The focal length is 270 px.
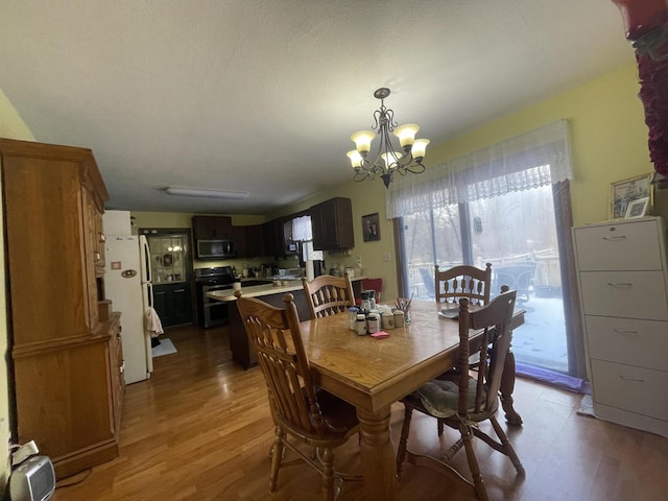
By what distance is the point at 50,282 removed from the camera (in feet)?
5.18

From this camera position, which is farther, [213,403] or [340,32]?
[213,403]

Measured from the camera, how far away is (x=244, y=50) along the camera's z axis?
1.48m

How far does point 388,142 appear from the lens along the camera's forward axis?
6.18 feet

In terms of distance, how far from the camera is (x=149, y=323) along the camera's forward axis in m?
2.92

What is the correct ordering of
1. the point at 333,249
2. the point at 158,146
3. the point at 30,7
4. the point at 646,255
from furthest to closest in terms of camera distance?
the point at 333,249, the point at 158,146, the point at 646,255, the point at 30,7

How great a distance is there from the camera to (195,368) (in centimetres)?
317

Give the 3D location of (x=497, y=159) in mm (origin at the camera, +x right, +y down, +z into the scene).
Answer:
(1520, -850, 2537)

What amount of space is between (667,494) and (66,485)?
3020 mm

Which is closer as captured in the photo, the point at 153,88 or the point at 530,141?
the point at 153,88

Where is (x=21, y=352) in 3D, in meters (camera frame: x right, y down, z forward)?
(-1.70, 0.56, 1.49)

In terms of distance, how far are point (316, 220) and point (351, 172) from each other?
103 centimetres

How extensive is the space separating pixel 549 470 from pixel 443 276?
4.32ft

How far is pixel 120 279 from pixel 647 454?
167 inches

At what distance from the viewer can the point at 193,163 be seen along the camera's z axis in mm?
3061

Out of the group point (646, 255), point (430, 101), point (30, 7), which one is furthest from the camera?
point (430, 101)

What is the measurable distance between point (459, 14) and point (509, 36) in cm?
39

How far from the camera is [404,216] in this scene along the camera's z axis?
11.4ft

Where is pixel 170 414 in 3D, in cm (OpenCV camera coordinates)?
(-132, 133, 221)

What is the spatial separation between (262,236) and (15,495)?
5.28 metres

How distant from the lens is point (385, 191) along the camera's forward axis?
3.64 m

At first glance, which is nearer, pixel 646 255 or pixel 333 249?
pixel 646 255

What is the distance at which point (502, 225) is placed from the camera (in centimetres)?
262
